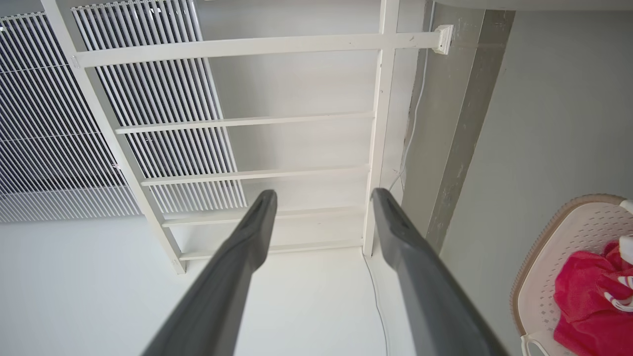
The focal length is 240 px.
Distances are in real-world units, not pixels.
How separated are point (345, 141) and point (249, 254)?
99.7 centimetres

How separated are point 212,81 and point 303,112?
36.0cm

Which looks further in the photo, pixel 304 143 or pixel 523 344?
pixel 304 143

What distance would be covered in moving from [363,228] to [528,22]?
86.1cm

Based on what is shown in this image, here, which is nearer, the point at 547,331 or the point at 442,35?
the point at 547,331

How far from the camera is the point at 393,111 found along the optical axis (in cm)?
96.0

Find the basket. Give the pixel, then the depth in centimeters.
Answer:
[544,276], 35.0 centimeters

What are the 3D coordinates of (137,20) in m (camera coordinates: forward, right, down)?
(0.675, -0.522, -0.460)

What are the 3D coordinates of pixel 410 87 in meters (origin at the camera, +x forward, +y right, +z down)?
(0.908, 0.356, -0.343)

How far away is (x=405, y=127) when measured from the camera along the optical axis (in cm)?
99.9

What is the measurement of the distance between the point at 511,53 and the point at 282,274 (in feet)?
3.437

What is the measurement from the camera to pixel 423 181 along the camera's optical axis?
0.844m

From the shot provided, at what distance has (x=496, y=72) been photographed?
552mm

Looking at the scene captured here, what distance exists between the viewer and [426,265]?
0.070m

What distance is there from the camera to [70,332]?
99.3 centimetres

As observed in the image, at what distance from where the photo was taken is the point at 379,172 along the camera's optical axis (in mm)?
850

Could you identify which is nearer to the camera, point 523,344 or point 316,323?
point 523,344

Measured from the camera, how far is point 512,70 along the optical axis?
514 mm
